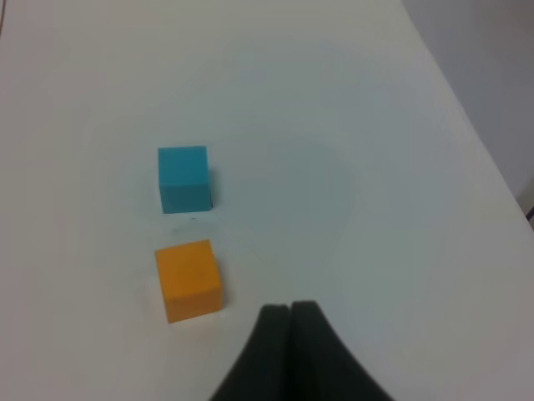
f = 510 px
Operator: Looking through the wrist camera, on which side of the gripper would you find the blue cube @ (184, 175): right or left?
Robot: left
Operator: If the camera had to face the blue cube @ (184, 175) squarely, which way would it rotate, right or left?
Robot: left
